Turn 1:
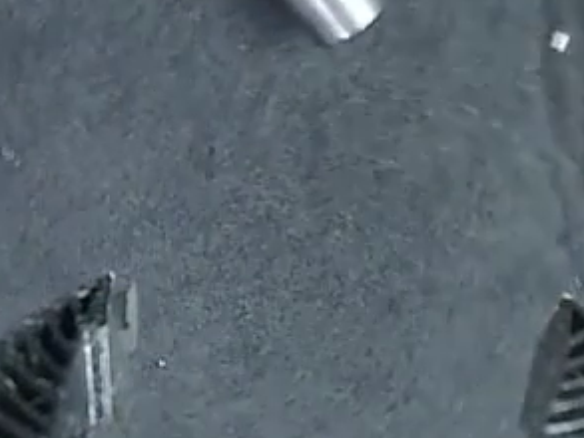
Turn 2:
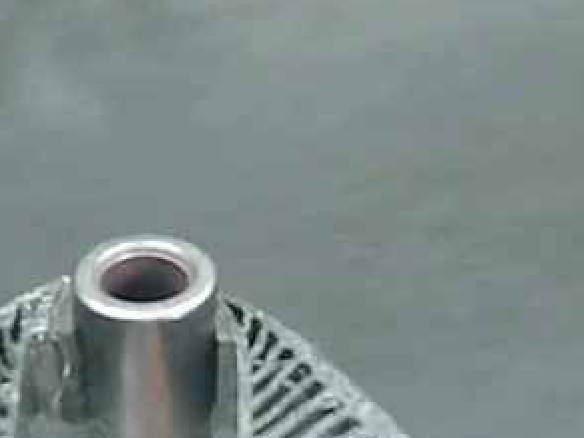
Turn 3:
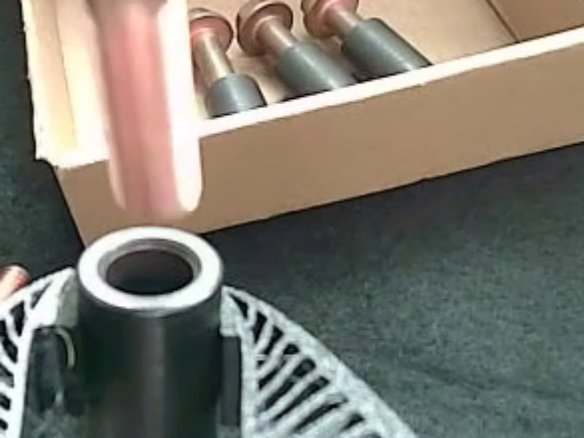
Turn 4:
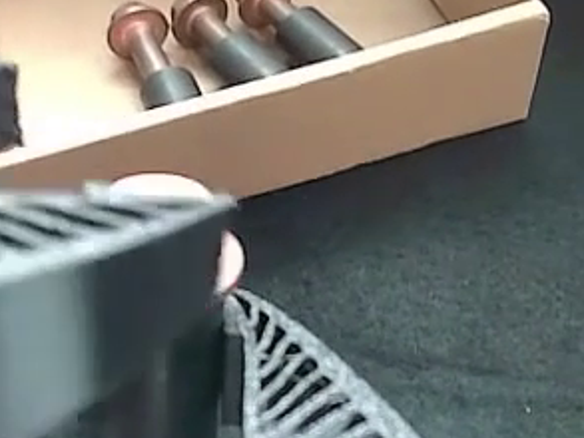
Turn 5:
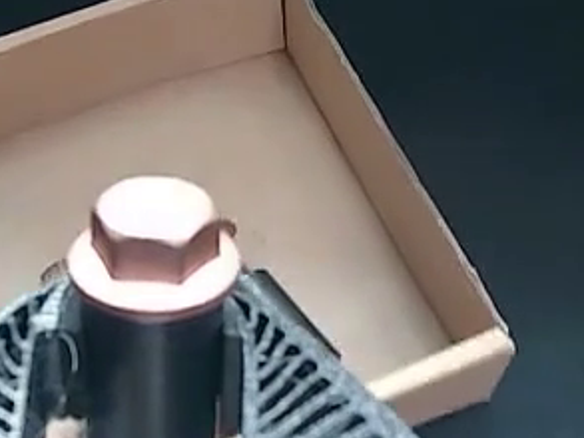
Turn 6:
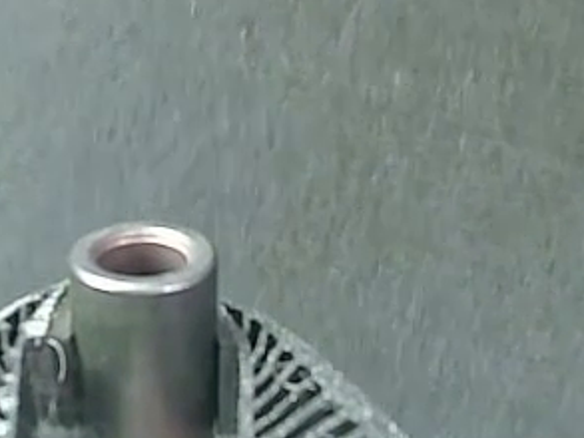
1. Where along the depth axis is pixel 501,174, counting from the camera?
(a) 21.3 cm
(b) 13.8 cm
(a)
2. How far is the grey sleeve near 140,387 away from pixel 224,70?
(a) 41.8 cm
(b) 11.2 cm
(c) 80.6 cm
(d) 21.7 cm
(b)
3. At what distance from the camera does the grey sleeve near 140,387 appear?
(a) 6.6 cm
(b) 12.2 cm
(b)
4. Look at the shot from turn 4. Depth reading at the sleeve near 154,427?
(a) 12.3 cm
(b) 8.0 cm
(a)
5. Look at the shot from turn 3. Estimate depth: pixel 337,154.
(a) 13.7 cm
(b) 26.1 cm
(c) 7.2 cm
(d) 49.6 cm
(b)
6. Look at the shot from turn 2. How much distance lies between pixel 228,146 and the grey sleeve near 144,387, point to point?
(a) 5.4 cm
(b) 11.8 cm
(b)
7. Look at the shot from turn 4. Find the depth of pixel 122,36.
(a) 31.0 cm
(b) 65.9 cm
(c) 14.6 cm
(a)
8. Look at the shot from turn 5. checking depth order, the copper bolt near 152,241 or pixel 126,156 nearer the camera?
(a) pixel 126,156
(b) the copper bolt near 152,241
(b)
